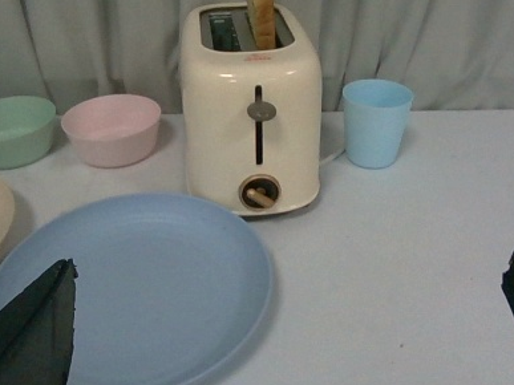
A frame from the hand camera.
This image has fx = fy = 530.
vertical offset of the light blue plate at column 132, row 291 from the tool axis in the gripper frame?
down 10.1 in

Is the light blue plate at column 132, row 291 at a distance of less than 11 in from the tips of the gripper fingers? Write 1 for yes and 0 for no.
0

